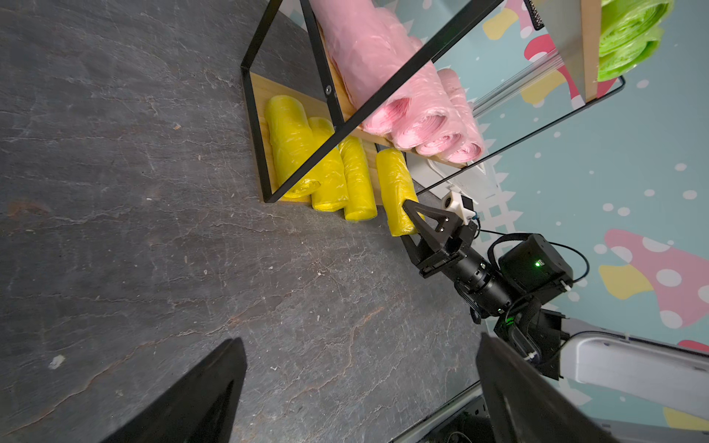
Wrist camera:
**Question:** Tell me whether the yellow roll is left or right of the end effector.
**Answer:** right

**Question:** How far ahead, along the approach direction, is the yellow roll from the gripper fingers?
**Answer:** 293 mm

